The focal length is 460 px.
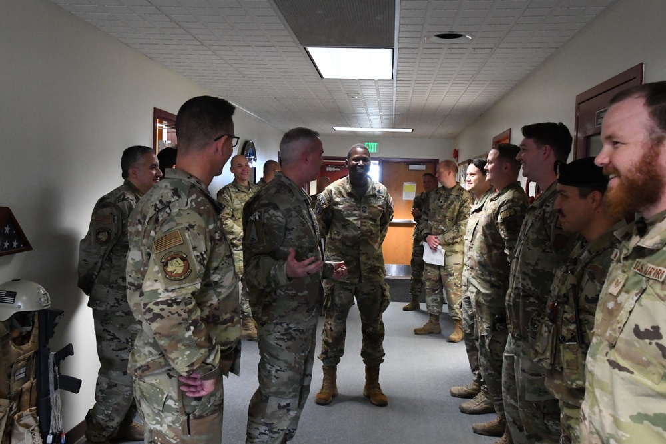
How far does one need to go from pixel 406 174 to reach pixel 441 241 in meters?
4.98

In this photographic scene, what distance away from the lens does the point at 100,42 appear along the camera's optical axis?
2.98 metres

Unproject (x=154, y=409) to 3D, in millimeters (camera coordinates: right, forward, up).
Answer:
(-591, 1520, -617)

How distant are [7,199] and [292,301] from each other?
144cm

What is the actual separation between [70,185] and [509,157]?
259 cm

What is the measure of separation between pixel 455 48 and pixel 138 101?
2.39m

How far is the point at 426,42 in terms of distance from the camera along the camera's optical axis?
313 cm

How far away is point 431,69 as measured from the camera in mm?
3895

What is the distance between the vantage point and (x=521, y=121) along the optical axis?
4.17 meters

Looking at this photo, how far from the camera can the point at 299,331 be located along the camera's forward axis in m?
2.15

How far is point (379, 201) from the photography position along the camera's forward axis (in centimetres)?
321

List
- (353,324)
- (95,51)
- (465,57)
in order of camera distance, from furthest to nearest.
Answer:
(353,324)
(465,57)
(95,51)

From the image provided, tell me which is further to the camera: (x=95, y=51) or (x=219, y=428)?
(x=95, y=51)

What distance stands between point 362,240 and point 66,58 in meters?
2.08

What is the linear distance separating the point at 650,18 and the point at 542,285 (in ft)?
4.31

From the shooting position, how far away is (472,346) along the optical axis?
318 cm

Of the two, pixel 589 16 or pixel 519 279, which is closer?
pixel 519 279

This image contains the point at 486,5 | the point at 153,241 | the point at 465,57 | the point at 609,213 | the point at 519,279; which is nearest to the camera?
the point at 609,213

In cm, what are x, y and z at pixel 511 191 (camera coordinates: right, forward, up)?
(105, 269, 18)

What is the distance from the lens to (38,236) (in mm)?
2428

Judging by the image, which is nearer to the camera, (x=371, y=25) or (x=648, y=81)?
(x=648, y=81)

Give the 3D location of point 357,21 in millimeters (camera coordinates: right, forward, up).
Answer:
(145, 2666, 1164)

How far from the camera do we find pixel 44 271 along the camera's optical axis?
247 cm
